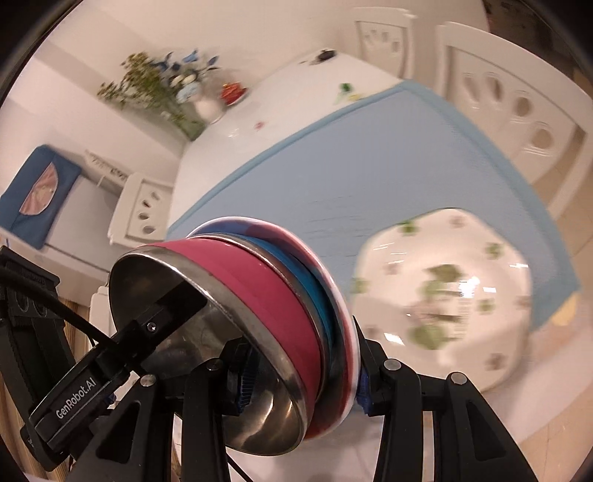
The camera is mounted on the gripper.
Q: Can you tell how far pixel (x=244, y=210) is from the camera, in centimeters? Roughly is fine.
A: That's 43 cm.
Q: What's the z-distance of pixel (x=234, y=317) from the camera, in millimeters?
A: That's 63 mm.
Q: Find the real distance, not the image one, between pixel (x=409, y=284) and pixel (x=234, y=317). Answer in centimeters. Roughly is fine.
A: ~21 cm
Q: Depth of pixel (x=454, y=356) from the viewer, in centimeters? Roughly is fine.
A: About 17 cm from the camera.
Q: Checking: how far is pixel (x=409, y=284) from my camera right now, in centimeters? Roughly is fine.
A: It's roughly 22 cm from the lens.
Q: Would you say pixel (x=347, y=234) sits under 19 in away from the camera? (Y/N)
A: Y
